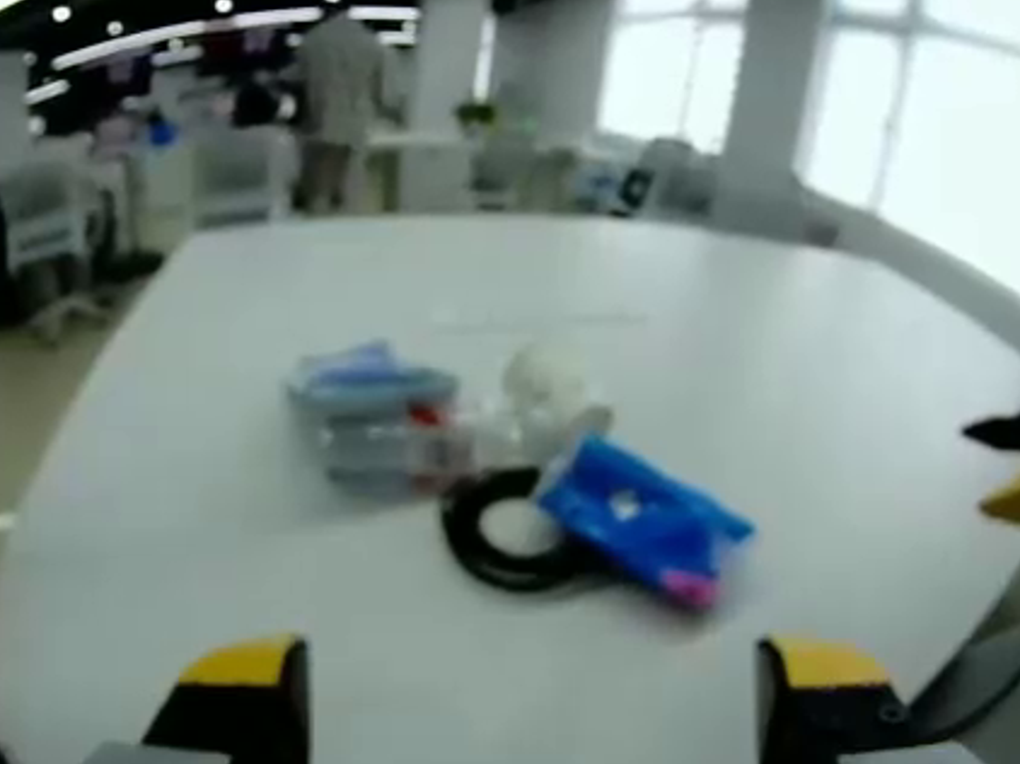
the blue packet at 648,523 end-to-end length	5 inches.
